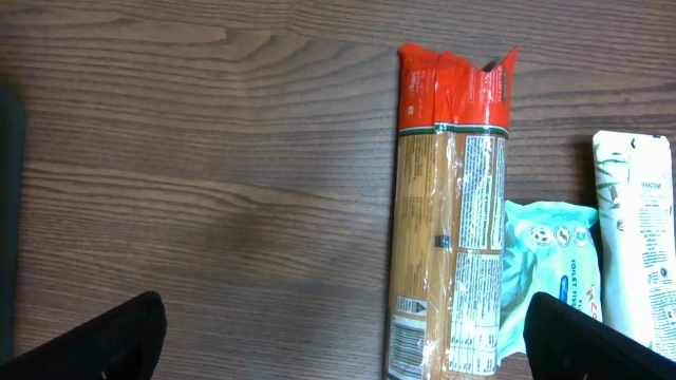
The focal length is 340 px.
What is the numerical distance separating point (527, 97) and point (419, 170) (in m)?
0.120

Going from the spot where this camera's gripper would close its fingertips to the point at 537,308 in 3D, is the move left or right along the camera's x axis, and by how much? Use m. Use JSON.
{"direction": "right", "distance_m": 0.048}

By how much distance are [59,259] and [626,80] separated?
0.481 meters

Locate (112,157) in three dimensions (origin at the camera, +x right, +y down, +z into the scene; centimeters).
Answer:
(-18.4, -2.7, 27.5)

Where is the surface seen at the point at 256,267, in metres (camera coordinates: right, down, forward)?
(-0.067, 0.061, 0.274)

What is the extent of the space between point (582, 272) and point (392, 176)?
15.2 centimetres

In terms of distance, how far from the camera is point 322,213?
273 mm

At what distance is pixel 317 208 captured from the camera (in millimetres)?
274

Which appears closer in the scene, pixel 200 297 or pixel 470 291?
pixel 470 291

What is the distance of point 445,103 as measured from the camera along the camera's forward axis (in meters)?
0.237

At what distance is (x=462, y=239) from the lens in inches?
8.94

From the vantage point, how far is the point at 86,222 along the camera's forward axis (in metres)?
0.275

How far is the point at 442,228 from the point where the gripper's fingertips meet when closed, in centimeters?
15.2

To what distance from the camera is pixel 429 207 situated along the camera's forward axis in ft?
0.764

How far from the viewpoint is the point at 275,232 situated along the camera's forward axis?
27.4cm

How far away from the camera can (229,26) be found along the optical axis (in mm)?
275

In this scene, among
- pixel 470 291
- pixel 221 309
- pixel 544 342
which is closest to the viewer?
pixel 544 342

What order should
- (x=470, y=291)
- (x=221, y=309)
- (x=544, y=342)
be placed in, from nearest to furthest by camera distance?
(x=544, y=342) → (x=470, y=291) → (x=221, y=309)

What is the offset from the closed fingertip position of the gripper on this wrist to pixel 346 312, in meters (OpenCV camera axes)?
(0.006, 0.063, 0.177)

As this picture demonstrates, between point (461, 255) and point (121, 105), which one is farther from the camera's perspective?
point (121, 105)

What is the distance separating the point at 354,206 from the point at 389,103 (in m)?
0.086

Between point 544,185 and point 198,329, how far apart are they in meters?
0.301

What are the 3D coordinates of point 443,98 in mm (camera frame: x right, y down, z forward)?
(71, -64, 238)

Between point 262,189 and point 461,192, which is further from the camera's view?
point 262,189

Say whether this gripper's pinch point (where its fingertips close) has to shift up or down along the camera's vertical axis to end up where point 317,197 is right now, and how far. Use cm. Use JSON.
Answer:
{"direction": "up", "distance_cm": 2.8}

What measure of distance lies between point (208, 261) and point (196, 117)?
0.116 metres

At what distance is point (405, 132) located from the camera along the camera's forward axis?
0.819ft
